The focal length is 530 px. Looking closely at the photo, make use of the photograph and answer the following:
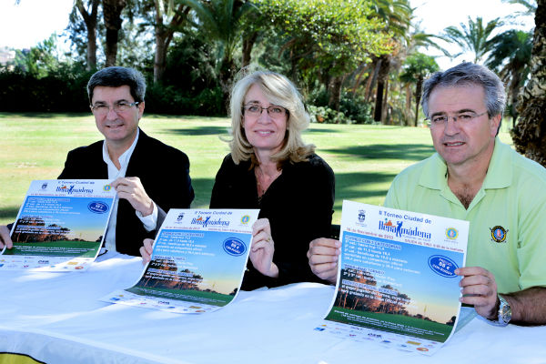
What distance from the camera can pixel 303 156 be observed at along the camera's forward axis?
2854mm

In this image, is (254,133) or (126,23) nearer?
(254,133)

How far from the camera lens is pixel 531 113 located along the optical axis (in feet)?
19.7

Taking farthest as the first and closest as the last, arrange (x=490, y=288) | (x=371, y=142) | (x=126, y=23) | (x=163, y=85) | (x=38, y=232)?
1. (x=126, y=23)
2. (x=163, y=85)
3. (x=371, y=142)
4. (x=38, y=232)
5. (x=490, y=288)

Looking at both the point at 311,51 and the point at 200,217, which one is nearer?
the point at 200,217

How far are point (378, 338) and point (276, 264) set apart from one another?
2.35 ft

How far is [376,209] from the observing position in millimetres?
1696

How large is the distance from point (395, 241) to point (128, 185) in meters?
1.22

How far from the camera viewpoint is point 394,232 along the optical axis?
65.8 inches

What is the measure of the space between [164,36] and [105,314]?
25.2m

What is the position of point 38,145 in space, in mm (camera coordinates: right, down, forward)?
(-5328, -838, 11938)

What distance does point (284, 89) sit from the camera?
2.78m

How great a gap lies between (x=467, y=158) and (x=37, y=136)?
506 inches

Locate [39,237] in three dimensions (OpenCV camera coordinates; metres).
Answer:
(-1.03, 0.25, 2.31)

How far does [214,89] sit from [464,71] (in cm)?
2247

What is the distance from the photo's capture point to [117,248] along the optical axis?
2844 millimetres

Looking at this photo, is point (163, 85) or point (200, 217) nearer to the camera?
point (200, 217)

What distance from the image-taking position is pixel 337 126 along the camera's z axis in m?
21.6

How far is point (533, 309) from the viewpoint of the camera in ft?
5.49

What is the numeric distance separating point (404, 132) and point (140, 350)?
782 inches

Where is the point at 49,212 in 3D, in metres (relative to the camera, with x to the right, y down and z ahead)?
(-0.98, 0.13, 2.31)

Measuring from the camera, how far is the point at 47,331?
1551 millimetres

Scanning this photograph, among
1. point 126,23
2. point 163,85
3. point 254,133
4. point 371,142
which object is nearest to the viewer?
point 254,133
